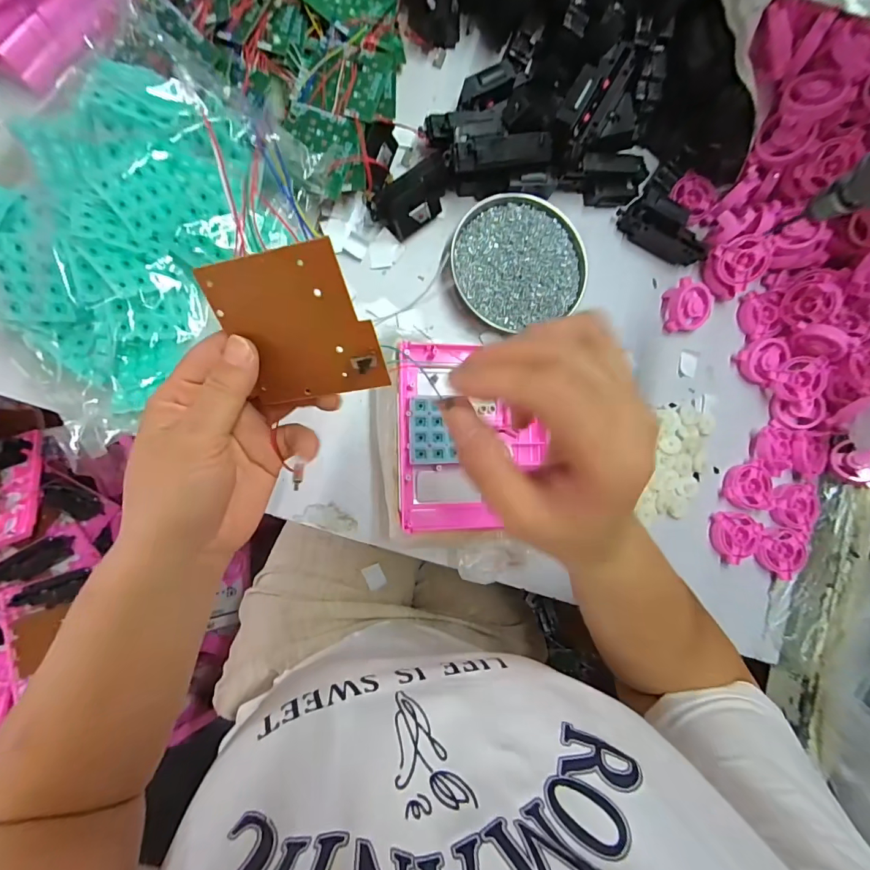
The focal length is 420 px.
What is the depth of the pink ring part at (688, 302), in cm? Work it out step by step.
Endpoints: (687, 276), (687, 332)
Actual size ≈ 6.0 cm
Apparent size = 332 - 276 = 56 px
Depth = focal length * actual size / apparent size = 420 * 6.0 / 56 = 45.0 cm
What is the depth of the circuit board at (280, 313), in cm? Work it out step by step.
Endpoints: (195, 270), (390, 383)
Actual size ≈ 10.6 cm
Apparent size = sqrt((390 - 195)^2 + (383 - 270)^2) = 225 px
Depth = focal length * actual size / apparent size = 420 * 10.6 / 225 = 19.8 cm
